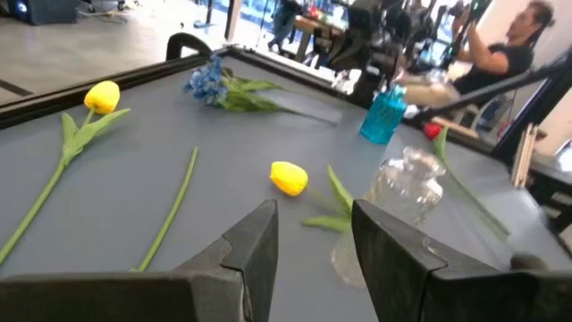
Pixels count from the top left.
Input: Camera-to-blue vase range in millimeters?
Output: Its depth is about 535 mm.
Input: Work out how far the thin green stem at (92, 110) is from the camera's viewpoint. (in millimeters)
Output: I'd say 356 mm.
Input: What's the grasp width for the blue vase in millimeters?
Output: Just about 59 mm.
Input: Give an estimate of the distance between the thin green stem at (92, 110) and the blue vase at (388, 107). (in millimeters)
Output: Straight line: 466 mm.
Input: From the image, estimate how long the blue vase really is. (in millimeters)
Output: around 116 mm
